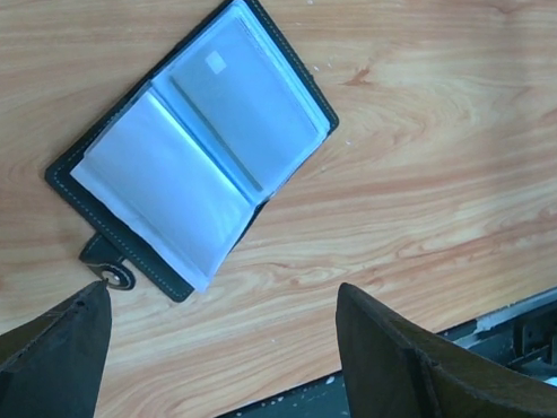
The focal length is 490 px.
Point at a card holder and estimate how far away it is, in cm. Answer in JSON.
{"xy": [170, 175], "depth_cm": 26.0}
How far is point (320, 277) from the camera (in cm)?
33.4
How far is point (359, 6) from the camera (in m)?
0.319
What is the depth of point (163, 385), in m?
0.291
